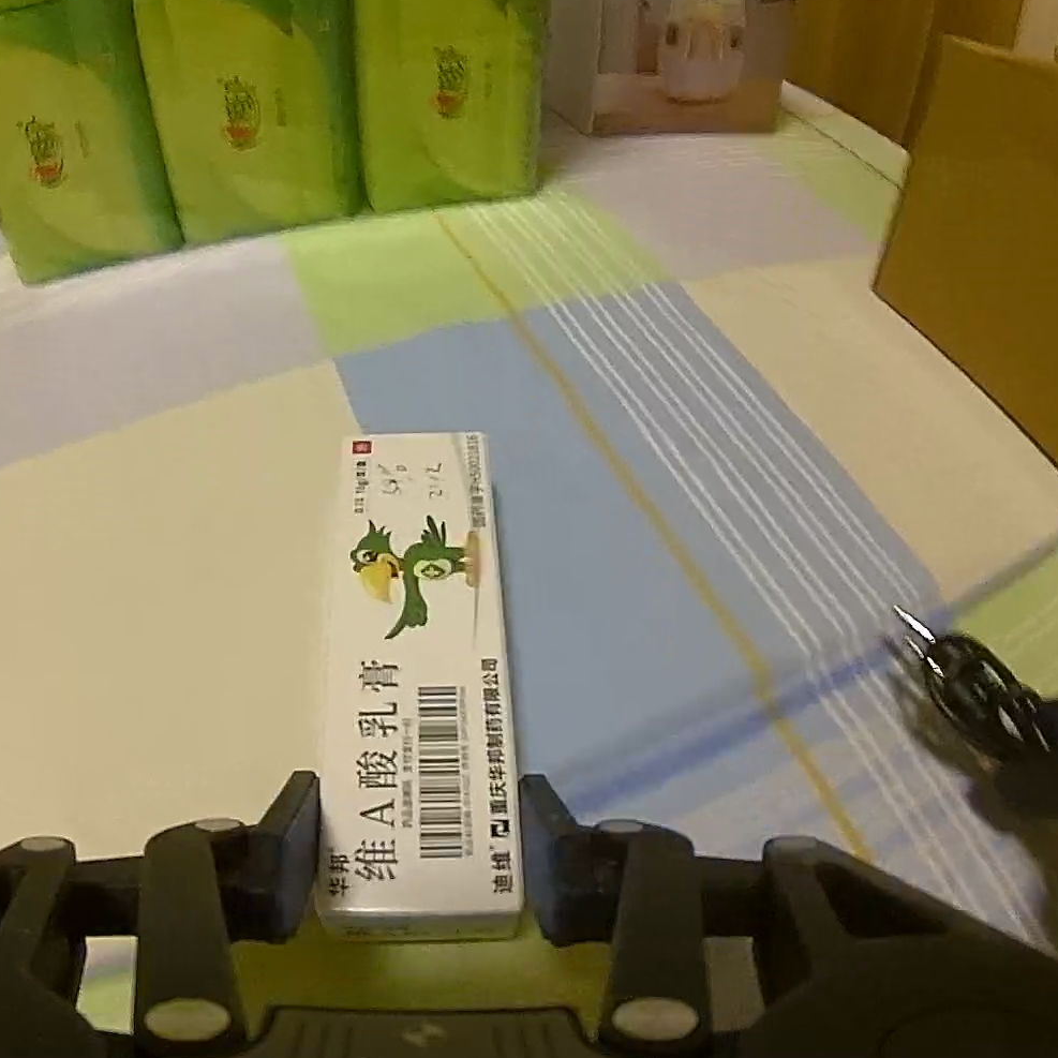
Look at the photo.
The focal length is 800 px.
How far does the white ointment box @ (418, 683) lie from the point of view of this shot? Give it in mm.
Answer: 164 millimetres.
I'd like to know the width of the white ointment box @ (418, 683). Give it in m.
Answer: 0.038 metres.
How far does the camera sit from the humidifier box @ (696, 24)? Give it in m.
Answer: 0.334 metres.
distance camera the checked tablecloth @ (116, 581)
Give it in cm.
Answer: 21.6 centimetres.
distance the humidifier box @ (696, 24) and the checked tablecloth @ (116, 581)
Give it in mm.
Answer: 405 millimetres.
